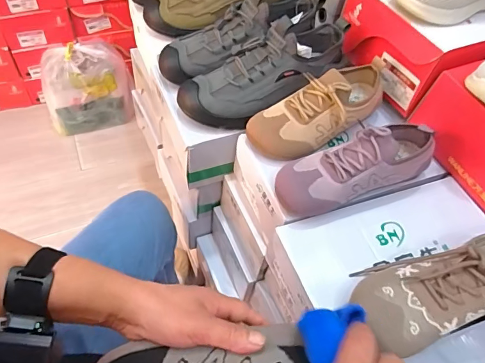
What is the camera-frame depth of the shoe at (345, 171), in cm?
50.5
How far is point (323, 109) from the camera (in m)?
0.523
